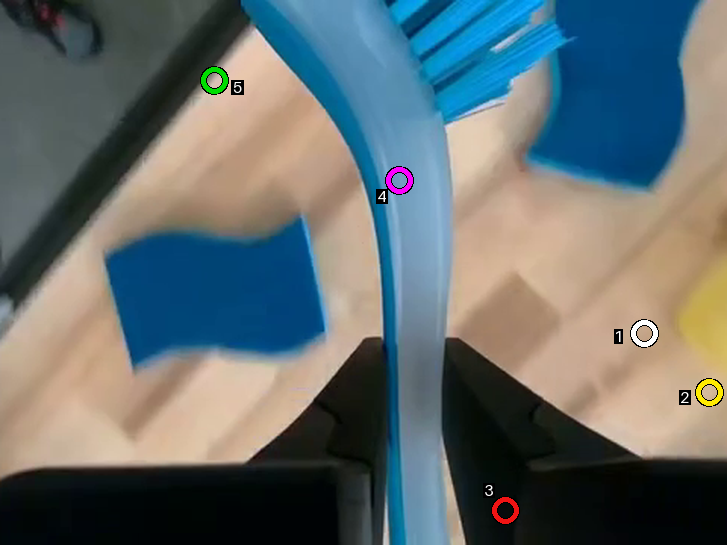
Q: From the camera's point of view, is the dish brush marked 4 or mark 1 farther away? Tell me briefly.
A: Mark 1 is deeper.
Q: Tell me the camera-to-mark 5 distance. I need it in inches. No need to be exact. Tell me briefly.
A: Somewhere near 10 inches.
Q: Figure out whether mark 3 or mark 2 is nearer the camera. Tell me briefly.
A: That would be mark 3.
